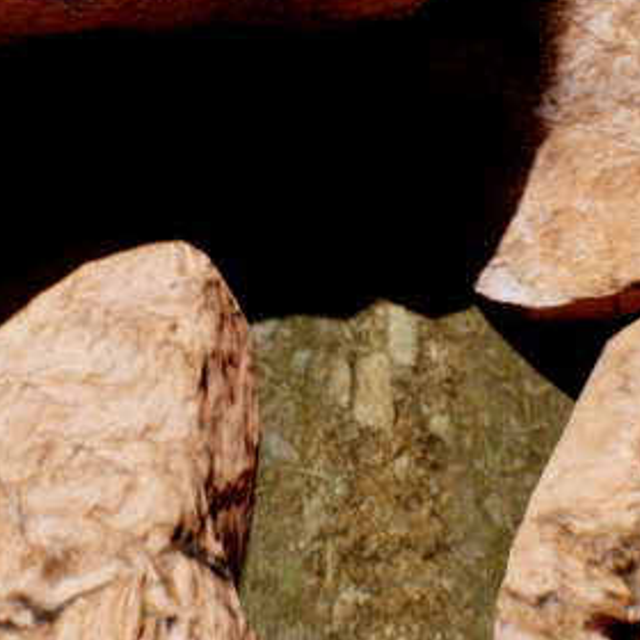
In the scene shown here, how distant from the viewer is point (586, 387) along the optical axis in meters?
26.6

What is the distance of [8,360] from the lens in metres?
15.5

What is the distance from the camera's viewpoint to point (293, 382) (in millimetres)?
21369

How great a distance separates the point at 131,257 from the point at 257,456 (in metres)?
6.20

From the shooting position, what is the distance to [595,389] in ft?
85.2

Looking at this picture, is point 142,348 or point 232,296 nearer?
point 142,348

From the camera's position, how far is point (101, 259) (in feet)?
58.9

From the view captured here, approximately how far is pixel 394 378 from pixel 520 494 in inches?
230

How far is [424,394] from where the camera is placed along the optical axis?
24225mm

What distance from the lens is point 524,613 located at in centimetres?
2281

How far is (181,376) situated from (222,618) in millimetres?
4886

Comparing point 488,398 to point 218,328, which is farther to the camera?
point 488,398

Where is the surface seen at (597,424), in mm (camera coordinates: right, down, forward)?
(8899, 3149, 25013)

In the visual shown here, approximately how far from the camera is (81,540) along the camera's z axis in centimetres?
1397

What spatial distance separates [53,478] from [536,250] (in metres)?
19.3

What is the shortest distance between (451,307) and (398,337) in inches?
119

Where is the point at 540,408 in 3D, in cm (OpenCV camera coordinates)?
(778, 292, 2737)

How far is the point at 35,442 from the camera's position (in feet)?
48.1

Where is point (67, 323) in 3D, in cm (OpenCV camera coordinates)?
(-572, 1, 1641)

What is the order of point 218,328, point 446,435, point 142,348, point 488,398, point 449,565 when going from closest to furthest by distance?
point 142,348 → point 218,328 → point 449,565 → point 446,435 → point 488,398

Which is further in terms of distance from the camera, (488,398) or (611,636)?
(488,398)

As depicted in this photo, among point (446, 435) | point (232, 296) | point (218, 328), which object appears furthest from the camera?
point (446, 435)

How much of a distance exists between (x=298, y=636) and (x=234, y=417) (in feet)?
17.5
